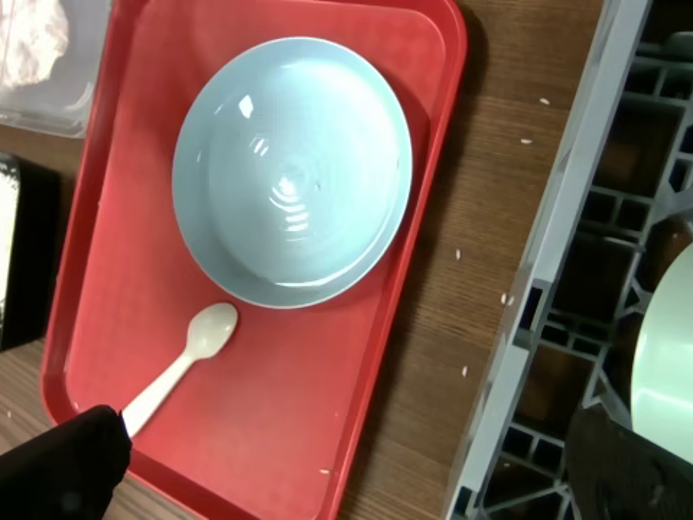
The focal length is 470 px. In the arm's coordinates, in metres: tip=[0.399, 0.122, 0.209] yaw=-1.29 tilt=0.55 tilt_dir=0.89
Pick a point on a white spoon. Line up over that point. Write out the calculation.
White spoon: pixel (211, 327)
Going straight down, the gripper lands at: (458, 318)
Gap right in the image ~ -0.185 m
Gap up in the image ~ -0.013 m
Image right, in the arm's axes = (cos(yaw), sin(yaw)) = (cos(-1.29), sin(-1.29)) = (0.277, -0.961)
Image up, in the arm's axes = (-sin(yaw), cos(yaw)) = (0.961, 0.277)
Move = gap right * image right + gap up * image up = -0.185 * (0.277, -0.961) + (-0.013) * (0.961, 0.277) = (-0.064, 0.174) m
Goal = tip + move = (0.399, 0.122) + (-0.064, 0.174) = (0.335, 0.296) m
Length of the move = sqrt((-0.064)**2 + 0.174**2) = 0.185 m
Already lined up (within 0.02 m)? 0.185 >= 0.02, so no
